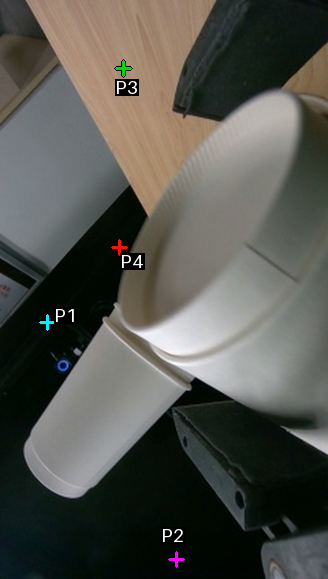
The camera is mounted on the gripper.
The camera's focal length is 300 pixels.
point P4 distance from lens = 1.71 meters
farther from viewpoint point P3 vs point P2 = point P2
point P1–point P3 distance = 1.49 meters
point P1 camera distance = 1.64 meters
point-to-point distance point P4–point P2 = 1.43 meters
